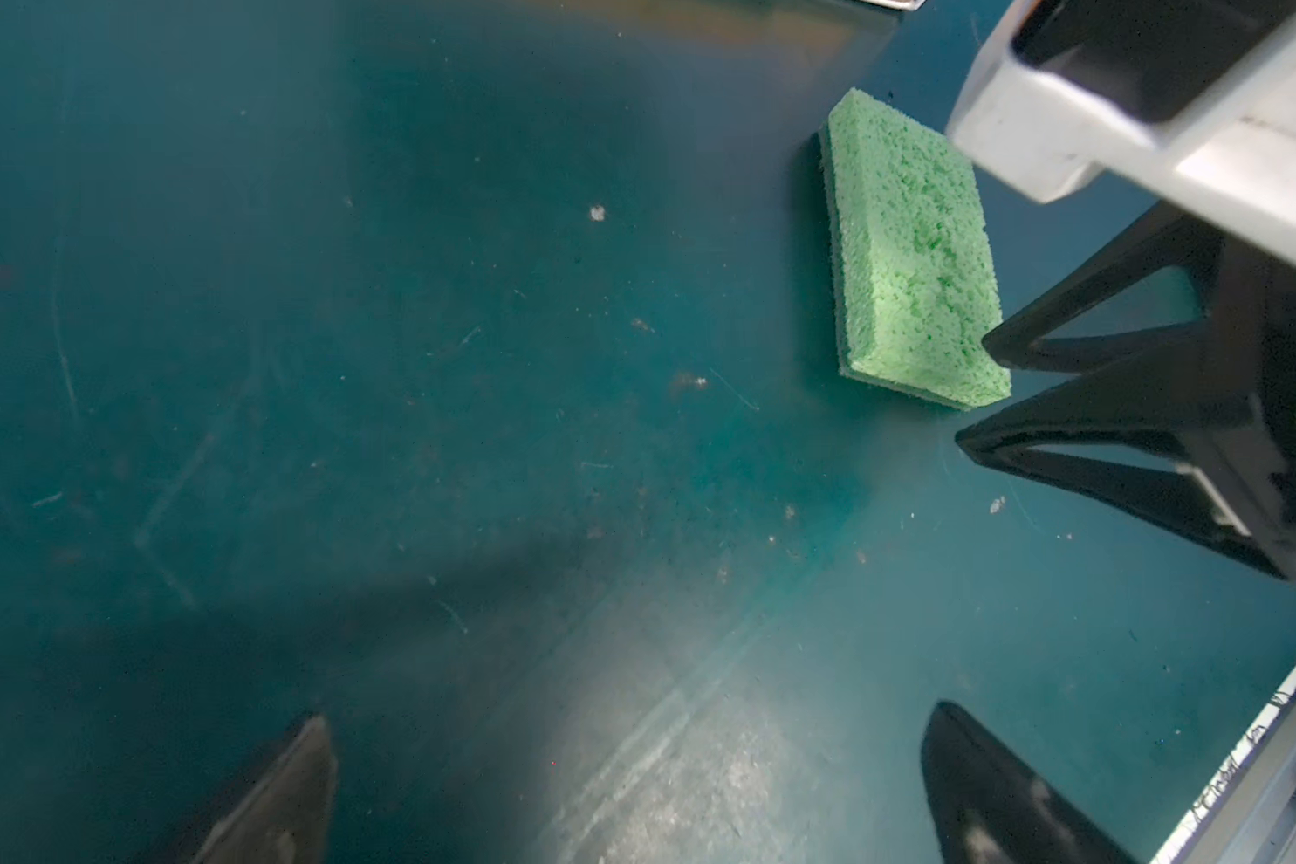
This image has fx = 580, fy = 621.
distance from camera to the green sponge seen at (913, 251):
22.2 cm
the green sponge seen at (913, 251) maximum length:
11.4 cm
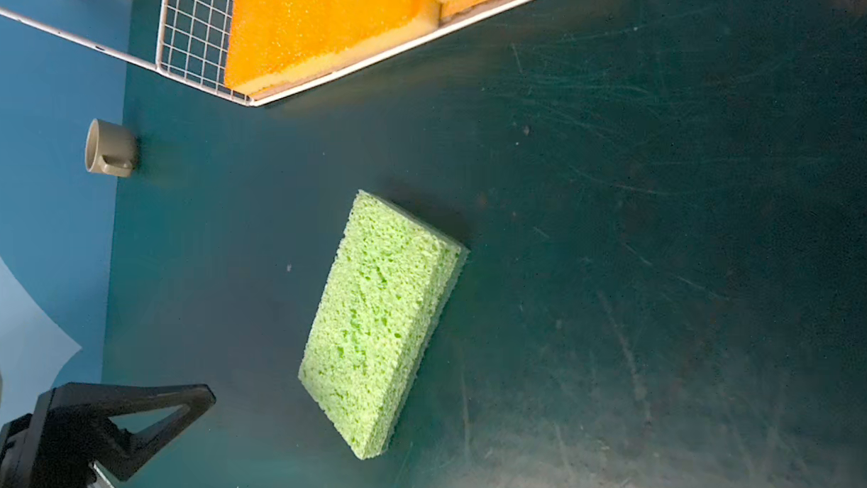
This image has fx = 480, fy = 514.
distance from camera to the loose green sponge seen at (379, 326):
24.6 cm
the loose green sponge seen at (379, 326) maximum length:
11.8 cm
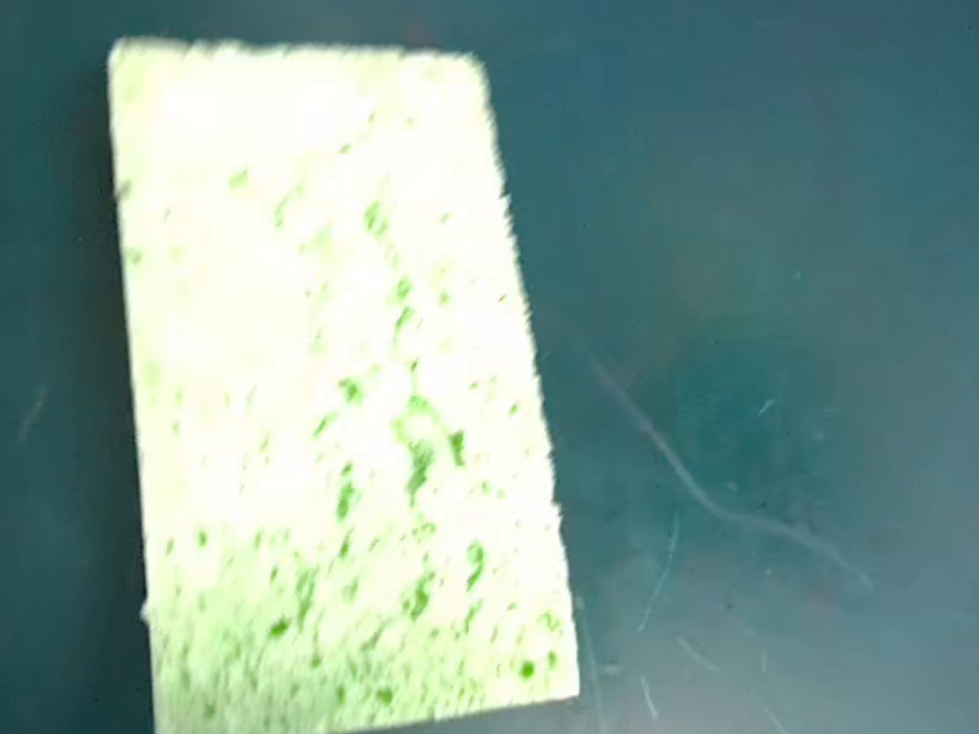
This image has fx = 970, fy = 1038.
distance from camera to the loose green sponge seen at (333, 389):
16.6 cm
